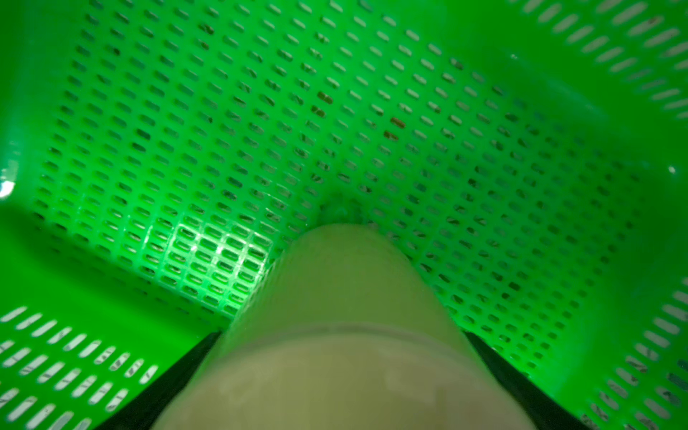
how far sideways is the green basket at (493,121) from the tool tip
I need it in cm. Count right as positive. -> 7.3
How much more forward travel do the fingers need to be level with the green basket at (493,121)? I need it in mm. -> 60
